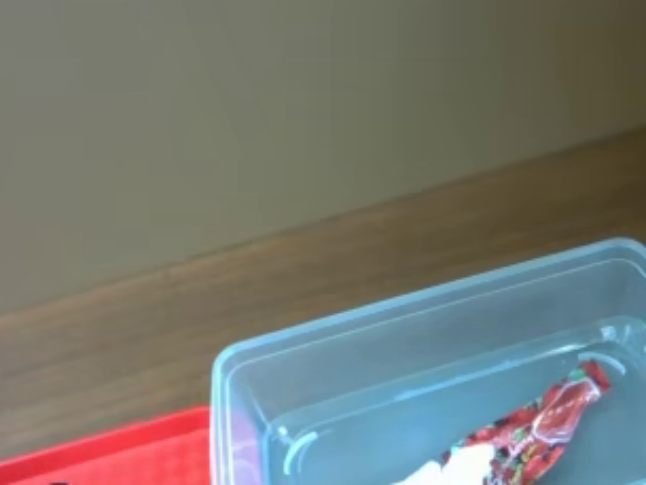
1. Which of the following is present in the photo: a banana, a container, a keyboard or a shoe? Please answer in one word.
Container
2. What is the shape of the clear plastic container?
The clear plastic container is rectangular with rounded corners.
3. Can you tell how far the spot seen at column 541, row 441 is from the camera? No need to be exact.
46 centimeters
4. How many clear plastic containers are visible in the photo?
Only one.
